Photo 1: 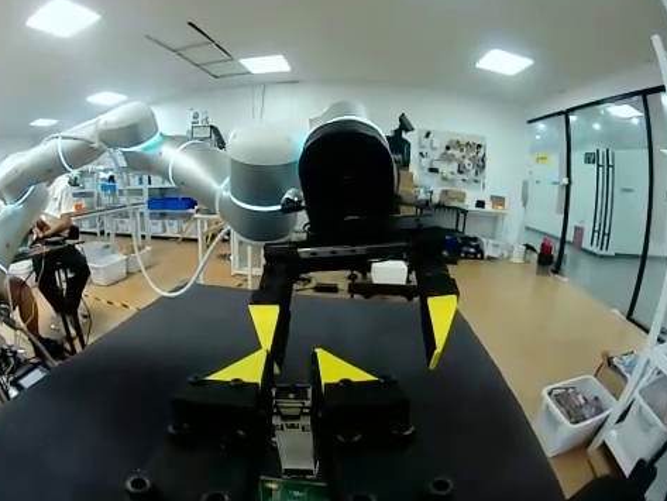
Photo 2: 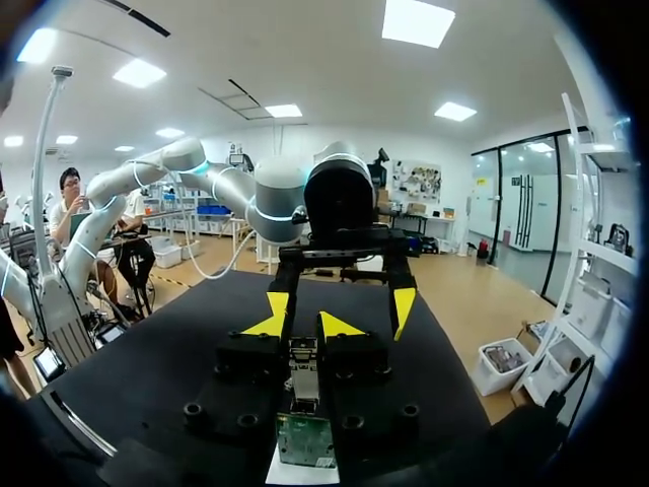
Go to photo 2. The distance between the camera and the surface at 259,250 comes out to 2.9 m.
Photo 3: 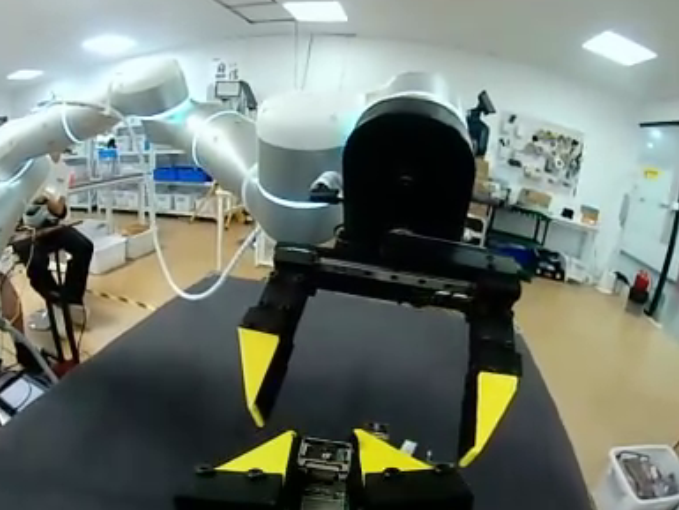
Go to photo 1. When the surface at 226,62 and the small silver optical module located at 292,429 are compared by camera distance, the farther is the surface at 226,62.
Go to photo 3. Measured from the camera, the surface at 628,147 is 3.4 m away.
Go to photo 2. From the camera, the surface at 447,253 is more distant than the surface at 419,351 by 3.2 m.
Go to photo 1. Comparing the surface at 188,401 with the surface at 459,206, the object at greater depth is the surface at 459,206.
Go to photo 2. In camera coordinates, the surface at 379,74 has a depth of 2.0 m.
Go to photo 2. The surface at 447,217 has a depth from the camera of 3.7 m.
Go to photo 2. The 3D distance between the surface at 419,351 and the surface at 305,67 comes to 2.7 m.
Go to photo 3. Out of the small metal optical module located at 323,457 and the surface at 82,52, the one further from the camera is the surface at 82,52.
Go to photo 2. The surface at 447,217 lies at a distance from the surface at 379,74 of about 3.0 m.
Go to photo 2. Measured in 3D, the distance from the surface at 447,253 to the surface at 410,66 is 3.4 m.
